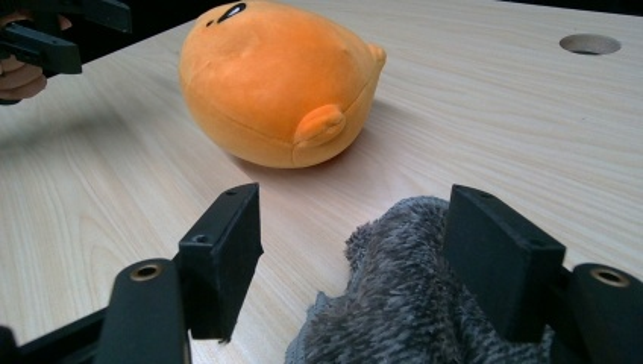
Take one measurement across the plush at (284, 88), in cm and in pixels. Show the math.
Actual size: about 13.1 cm
Opposite edges: (181, 54), (367, 116)
Size in the image = sqrt((367 - 181)^2 + (116 - 54)^2) = 196 px
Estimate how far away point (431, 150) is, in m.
0.247
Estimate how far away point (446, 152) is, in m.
0.244
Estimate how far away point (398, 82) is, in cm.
32.6
